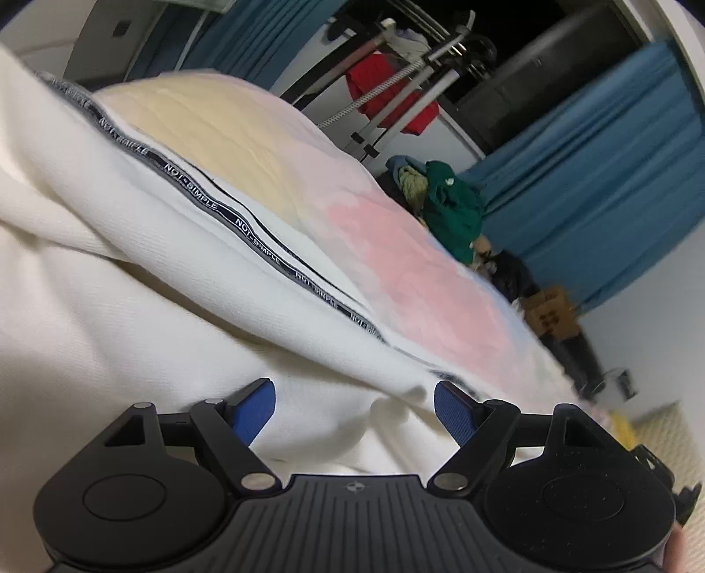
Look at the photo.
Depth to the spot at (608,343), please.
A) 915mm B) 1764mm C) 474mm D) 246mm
B

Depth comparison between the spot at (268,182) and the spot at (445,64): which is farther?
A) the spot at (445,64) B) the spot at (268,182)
A

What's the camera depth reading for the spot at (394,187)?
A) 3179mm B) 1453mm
B

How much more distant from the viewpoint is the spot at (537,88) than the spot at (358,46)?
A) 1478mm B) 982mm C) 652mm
C

